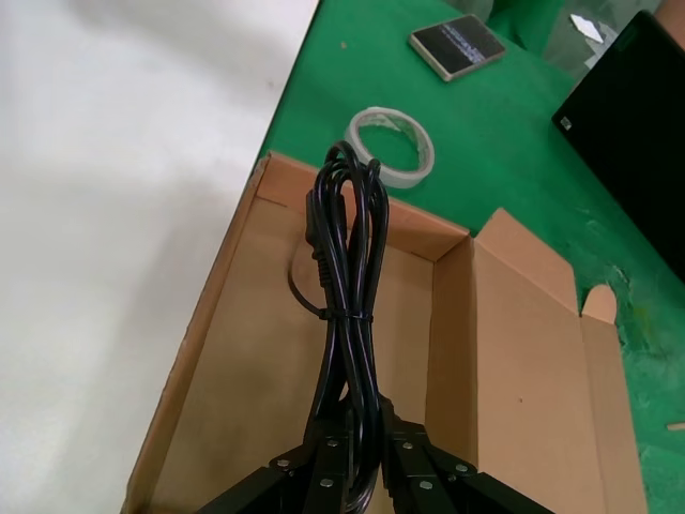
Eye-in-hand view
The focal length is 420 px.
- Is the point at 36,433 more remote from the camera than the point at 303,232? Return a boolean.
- false
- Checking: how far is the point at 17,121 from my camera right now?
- I'd estimate 292 millimetres.
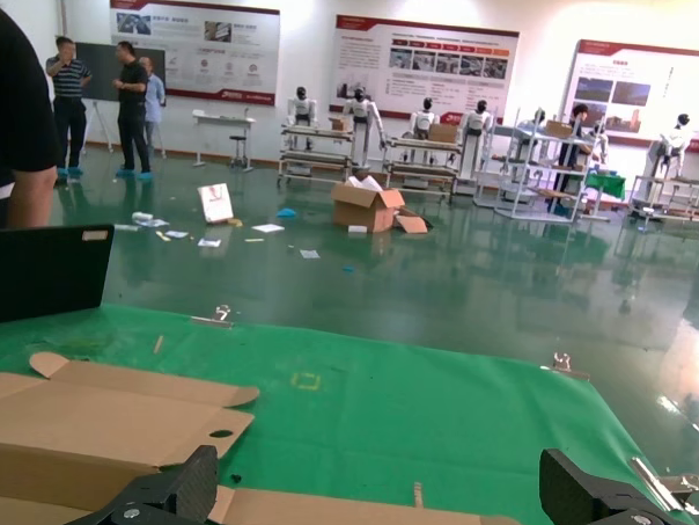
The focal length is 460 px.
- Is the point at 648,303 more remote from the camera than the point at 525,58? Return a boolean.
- false
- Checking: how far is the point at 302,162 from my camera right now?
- I'd estimate 5704 millimetres.
